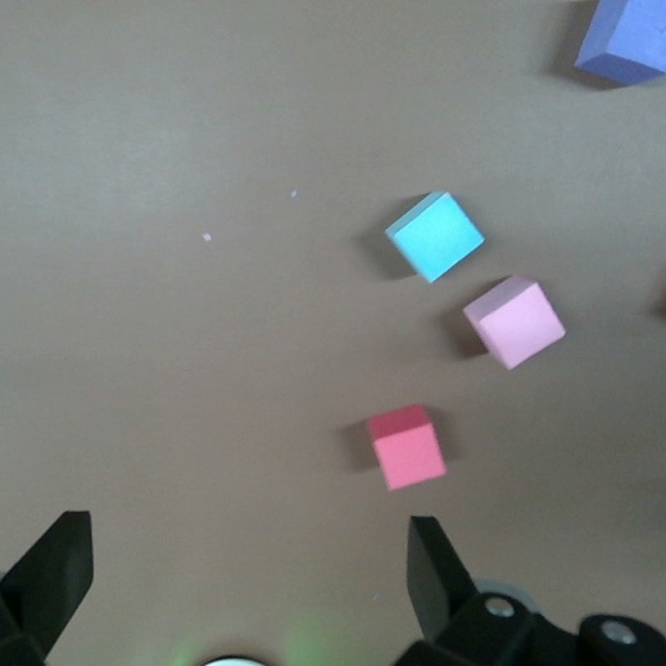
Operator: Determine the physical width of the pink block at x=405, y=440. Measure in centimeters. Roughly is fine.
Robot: About 6 cm.
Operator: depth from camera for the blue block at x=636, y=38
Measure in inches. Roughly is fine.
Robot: It's 18 in away.
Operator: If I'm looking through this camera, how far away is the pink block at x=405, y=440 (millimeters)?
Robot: Estimated at 548 mm.
